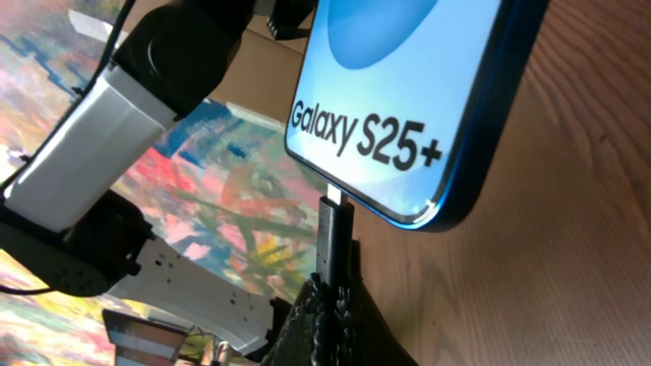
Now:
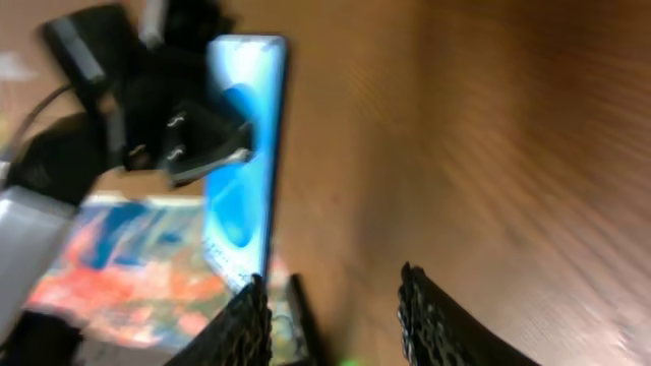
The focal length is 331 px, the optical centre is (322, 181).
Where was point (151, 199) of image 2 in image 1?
[229, 108]
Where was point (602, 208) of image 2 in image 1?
out of view
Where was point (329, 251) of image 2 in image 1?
[408, 238]
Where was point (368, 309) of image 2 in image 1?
[443, 327]
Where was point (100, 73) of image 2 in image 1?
out of view
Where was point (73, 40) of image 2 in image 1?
out of view
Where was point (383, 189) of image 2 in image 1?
[526, 208]
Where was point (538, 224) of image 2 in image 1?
out of view
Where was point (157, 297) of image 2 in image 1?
[206, 199]
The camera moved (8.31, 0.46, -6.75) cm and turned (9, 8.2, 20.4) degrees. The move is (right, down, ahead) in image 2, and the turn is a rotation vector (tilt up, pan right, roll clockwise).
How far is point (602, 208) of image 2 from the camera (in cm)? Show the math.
In image 1: out of view, so can't triangulate
Depth by eye ≈ 19.3 cm
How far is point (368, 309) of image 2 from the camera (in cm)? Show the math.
In image 1: (443, 327)
Lens distortion: small
With the camera's turn undone = (443, 327) rotated by (-9, -8.2, -20.4) degrees = (452, 337)
Parallax in x = 452 - 368 = 84 px
Pixels from centre = 452 - 322 = 130 px
Depth = (focal length * move right - pixels from centre * move ahead) / parallax = (331 * 8.31 - 130 * (-6.75)) / 84 = (2750.61 - (-877.5)) / 84 = 3628.11 / 84 = 43.2 cm
